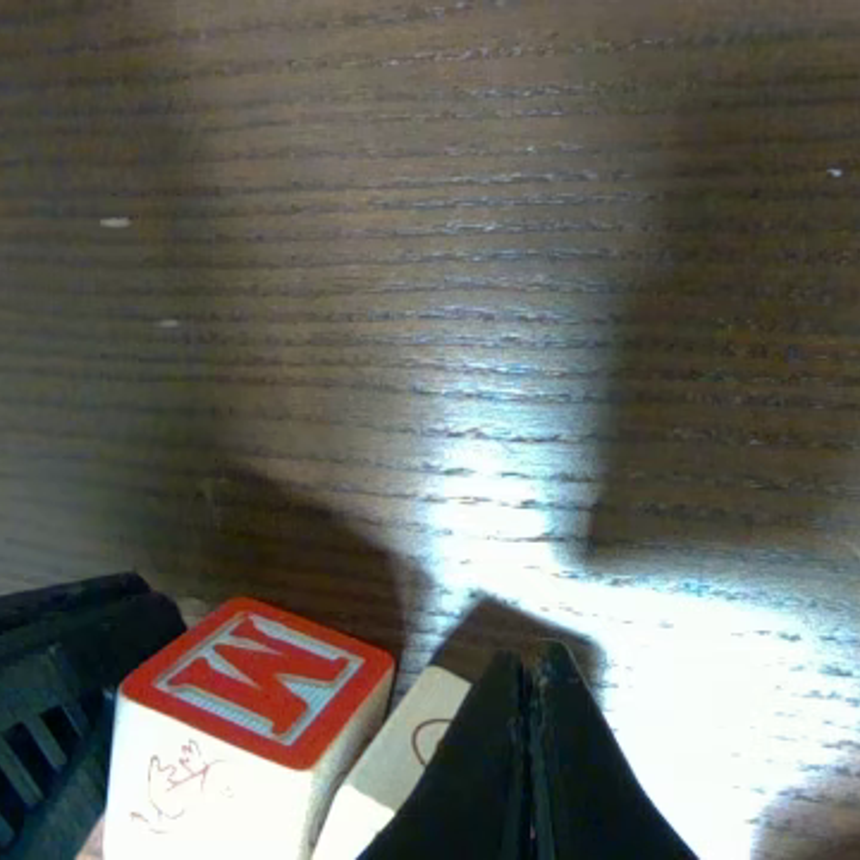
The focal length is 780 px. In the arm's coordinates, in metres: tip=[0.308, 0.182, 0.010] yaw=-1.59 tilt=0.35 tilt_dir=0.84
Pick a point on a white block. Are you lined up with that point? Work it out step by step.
White block: at (252, 708)
Going straight down, the gripper lands at: (551, 634)
Error right in the picture ≈ -0.037 m
Error up in the picture ≈ -0.006 m
Picture right, in the arm's axes = (cos(yaw), sin(yaw)) = (cos(-1.59), sin(-1.59)) = (-0.019, -1.000)
Picture up, in the arm's axes = (-sin(yaw), cos(yaw)) = (1.000, -0.019)
Move = error right · picture right + error up · picture up = -0.037 · (-0.019, -1.000) + (-0.006) · (1.000, -0.019) = (-0.005, 0.037) m
Target = tip + move = (0.308, 0.182) + (-0.005, 0.037) = (0.303, 0.219) m
Distance to move = √((-0.005)² + 0.037²) = 0.037 m
Lined up (within 0.02 m)? 0.037 ≥ 0.02, so no
